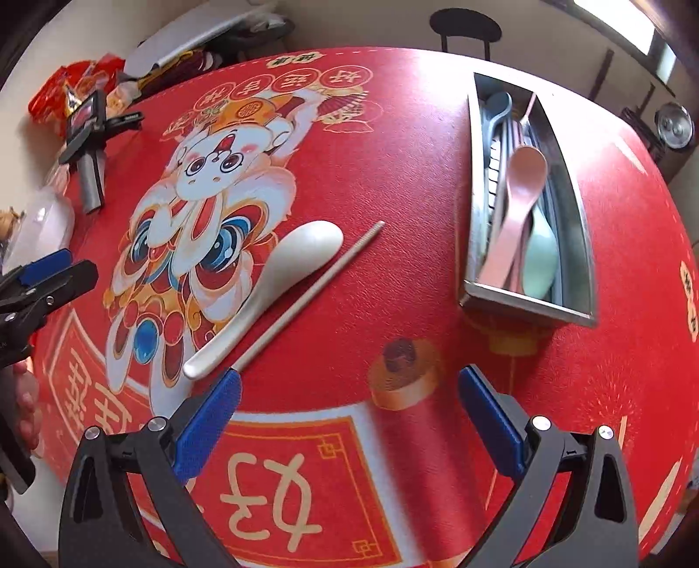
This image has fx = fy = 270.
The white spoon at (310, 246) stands 1.6 cm high.
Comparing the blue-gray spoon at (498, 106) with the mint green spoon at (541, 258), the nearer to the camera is the mint green spoon.
